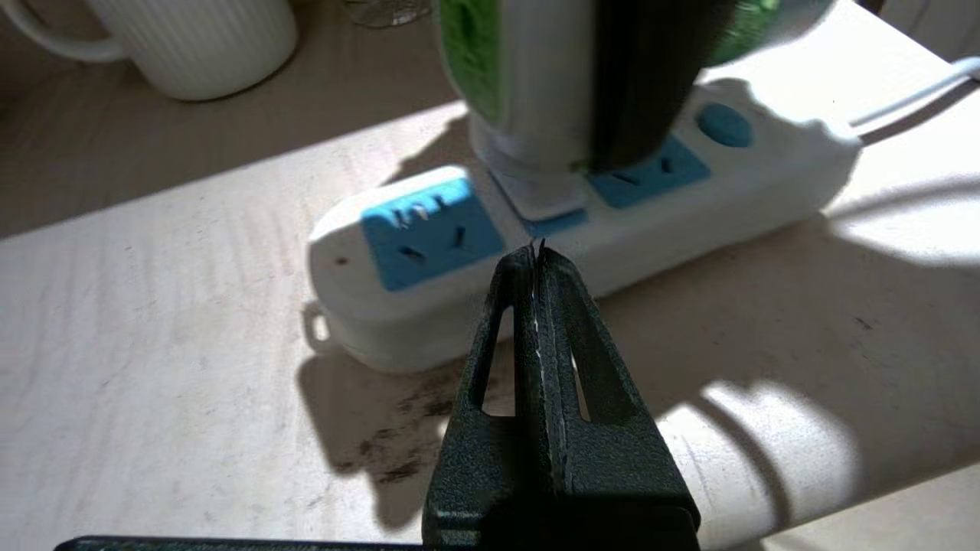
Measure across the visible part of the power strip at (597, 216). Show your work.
Physical size ≈ 16.9 cm
Opposite edges: (319, 304), (855, 135)
Apparent size = √((855 - 319)² + (304 - 135)²) = 562 px
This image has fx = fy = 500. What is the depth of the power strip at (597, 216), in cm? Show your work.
Depth = focal length × physical size / apparent size = 500 × 16.9 / 562 = 15.0 cm
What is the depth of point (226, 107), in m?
0.279
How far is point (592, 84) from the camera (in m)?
0.096
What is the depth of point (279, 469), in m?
0.160
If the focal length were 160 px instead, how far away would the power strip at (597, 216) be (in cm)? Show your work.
Depth = focal length × physical size / apparent size = 160 × 16.9 / 562 = 4.8 cm
